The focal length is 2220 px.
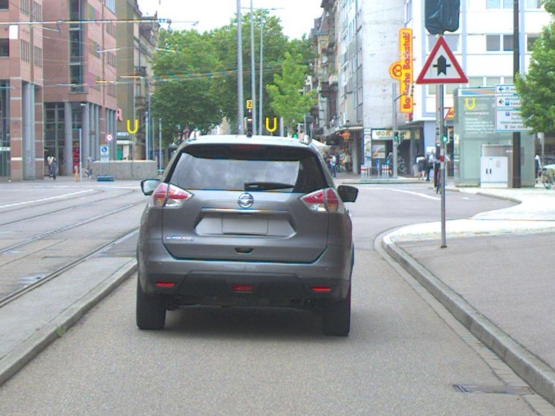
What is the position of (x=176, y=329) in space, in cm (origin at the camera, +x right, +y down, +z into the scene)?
(-80, 95, 1763)

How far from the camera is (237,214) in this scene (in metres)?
17.6

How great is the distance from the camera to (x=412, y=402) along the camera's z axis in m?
13.2

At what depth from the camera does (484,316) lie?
67.2 feet

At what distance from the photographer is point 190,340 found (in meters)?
16.9

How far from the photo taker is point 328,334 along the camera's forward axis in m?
17.9

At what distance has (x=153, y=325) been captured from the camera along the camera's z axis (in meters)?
18.0

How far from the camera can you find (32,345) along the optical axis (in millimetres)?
15200

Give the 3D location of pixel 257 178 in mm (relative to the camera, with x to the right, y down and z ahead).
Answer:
(-160, -236, 17685)

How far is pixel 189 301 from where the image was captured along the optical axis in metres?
18.4

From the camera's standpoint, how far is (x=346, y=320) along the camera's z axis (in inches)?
722

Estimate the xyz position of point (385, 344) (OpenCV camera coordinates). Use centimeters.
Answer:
(83, 104, 1713)

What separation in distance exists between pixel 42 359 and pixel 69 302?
4375 millimetres
